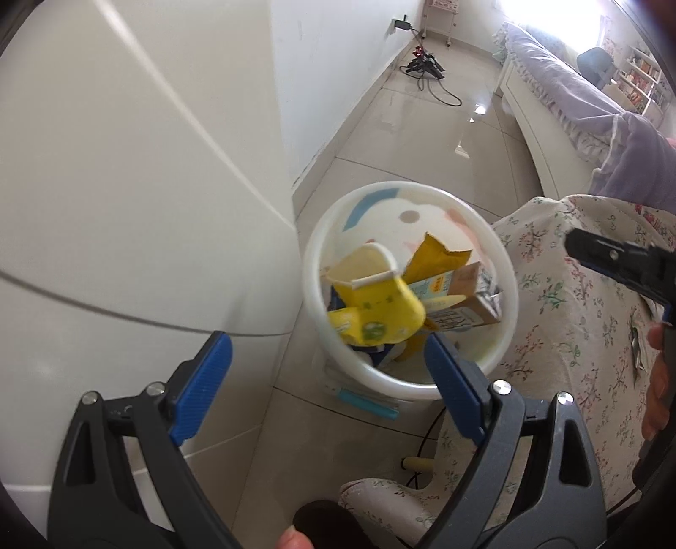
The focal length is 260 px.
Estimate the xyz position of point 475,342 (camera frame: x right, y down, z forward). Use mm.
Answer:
(135, 69, 203)

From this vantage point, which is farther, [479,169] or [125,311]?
[479,169]

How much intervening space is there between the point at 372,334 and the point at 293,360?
1.071ft

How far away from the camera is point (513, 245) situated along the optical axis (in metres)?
0.292

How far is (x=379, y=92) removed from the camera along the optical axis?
91.4 cm

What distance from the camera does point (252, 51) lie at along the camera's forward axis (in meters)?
0.108

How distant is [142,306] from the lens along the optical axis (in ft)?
0.309

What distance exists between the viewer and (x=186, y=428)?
0.204 feet

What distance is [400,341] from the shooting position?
163 millimetres

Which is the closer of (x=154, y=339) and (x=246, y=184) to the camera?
(x=154, y=339)

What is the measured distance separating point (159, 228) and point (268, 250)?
0.147 m

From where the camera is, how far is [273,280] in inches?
11.08

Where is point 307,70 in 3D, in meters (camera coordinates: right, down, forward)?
(-0.036, -0.350, 0.369)

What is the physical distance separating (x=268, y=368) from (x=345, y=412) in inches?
6.59

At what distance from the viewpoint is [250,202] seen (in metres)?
0.180

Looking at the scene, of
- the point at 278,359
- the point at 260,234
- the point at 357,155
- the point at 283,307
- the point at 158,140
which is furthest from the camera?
the point at 357,155

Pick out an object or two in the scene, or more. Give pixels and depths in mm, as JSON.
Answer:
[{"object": "crumpled yellow paper cup", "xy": [373, 302], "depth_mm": 149}, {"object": "round white plastic bin", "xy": [505, 270], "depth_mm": 198}]

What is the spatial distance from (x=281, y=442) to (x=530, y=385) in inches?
15.54
